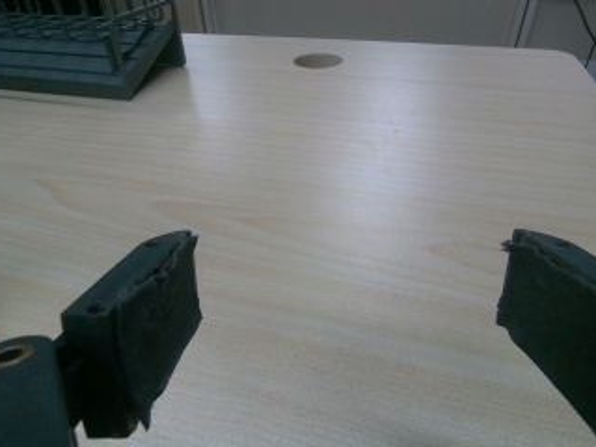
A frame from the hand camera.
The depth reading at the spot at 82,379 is 2.5 in.
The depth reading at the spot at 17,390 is 2.0 in.
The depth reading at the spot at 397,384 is 5.3 in.
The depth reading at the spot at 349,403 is 5.1 in.
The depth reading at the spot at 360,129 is 11.2 in.
